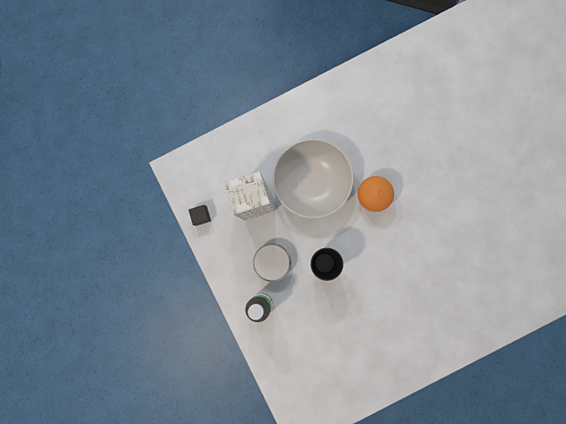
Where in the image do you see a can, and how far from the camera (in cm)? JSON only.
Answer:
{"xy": [272, 262], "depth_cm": 107.8}

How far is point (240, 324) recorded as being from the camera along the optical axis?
3.623 feet

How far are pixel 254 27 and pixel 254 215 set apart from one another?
1.214 m

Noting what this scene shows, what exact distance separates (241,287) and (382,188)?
0.384 m

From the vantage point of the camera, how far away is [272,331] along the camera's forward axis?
3.609 ft

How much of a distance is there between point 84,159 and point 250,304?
1311 mm

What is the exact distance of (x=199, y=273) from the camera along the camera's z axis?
193.6cm

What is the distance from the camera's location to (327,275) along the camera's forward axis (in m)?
1.045

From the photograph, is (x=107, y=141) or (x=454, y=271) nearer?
(x=454, y=271)

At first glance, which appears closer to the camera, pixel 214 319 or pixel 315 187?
pixel 315 187

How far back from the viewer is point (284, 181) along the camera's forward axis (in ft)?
3.641

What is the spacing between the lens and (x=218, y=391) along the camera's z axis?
6.215 ft

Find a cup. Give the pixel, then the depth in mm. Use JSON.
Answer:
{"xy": [327, 263], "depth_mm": 1103}

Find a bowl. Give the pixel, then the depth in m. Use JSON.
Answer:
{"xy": [313, 178], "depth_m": 1.121}

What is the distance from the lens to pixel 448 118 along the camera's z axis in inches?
44.24

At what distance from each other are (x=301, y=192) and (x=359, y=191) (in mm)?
137

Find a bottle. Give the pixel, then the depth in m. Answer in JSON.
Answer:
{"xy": [259, 307], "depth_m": 0.965}

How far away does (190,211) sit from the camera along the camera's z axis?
3.585 ft

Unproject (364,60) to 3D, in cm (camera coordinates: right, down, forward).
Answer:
(18.9, -35.5, 114.3)

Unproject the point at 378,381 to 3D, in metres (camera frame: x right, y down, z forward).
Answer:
(0.210, 0.376, 1.081)

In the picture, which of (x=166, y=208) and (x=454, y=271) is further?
(x=166, y=208)
